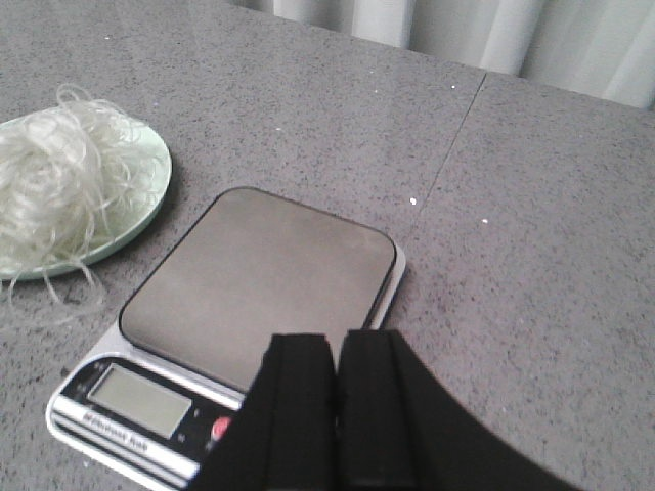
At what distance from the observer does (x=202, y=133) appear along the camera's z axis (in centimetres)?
47.2

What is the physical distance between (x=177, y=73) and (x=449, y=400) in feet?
1.727

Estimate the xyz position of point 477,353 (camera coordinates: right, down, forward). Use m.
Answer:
(0.100, 0.078, 0.330)

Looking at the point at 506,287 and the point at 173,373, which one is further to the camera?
the point at 506,287

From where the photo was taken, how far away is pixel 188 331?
29.2cm

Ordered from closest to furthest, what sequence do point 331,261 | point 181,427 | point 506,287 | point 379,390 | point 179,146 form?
point 379,390 < point 181,427 < point 331,261 < point 506,287 < point 179,146

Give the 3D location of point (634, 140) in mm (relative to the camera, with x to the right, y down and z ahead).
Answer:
(298, -90, 490)

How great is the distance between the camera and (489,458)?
69mm

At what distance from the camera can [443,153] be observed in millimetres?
467

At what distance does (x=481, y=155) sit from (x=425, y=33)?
204 mm

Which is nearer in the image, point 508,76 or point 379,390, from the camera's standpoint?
point 379,390

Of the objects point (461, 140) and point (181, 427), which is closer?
point (181, 427)

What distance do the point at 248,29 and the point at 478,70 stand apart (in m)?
0.274

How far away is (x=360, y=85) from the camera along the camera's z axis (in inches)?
21.15

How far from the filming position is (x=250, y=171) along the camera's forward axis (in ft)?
1.442

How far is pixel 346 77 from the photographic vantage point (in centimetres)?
54.7

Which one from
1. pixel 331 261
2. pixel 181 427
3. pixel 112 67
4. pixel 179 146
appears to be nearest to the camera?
pixel 181 427

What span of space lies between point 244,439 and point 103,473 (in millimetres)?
244

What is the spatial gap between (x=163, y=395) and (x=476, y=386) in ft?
0.612

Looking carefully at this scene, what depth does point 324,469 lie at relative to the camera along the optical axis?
2.79 inches

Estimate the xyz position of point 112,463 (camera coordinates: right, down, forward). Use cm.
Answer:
(-10.8, 11.7, 25.9)

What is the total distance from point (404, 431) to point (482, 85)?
0.528 meters

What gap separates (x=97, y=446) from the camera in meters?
0.263
